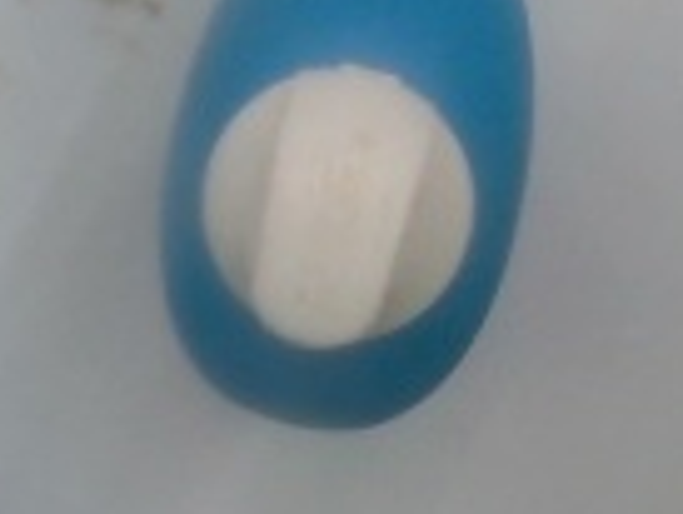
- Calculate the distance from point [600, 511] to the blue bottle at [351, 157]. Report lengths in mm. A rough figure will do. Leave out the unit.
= 231
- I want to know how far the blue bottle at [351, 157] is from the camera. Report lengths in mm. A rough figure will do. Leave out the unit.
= 126
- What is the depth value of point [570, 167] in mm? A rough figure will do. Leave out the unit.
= 318
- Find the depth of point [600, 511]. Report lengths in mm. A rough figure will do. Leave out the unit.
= 325
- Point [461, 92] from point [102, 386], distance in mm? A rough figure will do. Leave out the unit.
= 209
